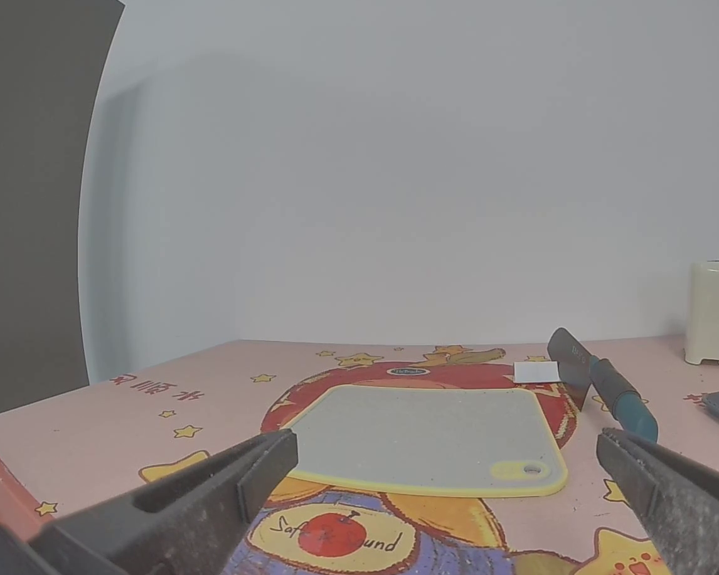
- How far off is pixel (350, 208) from whoever took this picture?
- About 65.3 centimetres.
- Depth-wise, pixel (189, 216) or pixel (485, 32): which comes first?
- Pixel (485, 32).
- Say which is nearer to the lens: pixel (579, 59) or pixel (304, 50).
- Pixel (579, 59).
